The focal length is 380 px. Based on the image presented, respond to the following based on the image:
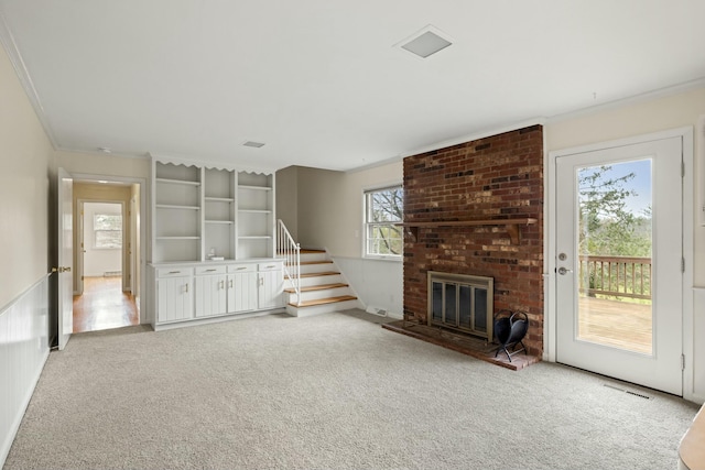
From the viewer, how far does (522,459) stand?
2.12 metres

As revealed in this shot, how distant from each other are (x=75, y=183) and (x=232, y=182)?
14.3ft

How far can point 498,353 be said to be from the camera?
3.79 metres

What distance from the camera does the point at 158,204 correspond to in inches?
215

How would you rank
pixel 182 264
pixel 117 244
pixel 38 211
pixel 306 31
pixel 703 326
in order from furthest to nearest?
1. pixel 117 244
2. pixel 182 264
3. pixel 38 211
4. pixel 703 326
5. pixel 306 31

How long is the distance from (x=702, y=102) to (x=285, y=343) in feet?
14.3

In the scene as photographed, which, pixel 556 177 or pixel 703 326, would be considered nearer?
pixel 703 326

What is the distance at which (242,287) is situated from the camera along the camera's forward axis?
577 centimetres

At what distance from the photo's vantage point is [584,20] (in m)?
2.02

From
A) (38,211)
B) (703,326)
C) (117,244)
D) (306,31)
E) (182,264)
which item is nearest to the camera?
(306,31)

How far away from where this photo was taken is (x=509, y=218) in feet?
12.9

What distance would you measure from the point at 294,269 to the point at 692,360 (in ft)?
16.8

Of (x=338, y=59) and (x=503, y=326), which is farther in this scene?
(x=503, y=326)

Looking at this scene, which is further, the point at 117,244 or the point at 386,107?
the point at 117,244

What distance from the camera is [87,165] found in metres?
5.10

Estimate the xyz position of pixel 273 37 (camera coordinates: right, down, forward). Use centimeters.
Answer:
(-46, -115, 221)

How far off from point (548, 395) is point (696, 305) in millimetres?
1299

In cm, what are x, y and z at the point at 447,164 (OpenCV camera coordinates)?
(117, -86, 463)

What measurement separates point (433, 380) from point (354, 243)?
3485mm

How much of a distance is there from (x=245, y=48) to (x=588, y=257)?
3.34 m

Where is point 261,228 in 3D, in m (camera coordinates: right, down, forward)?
(-1.58, -0.11, 6.55)

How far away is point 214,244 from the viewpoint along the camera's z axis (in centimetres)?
607

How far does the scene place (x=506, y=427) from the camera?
2.47m
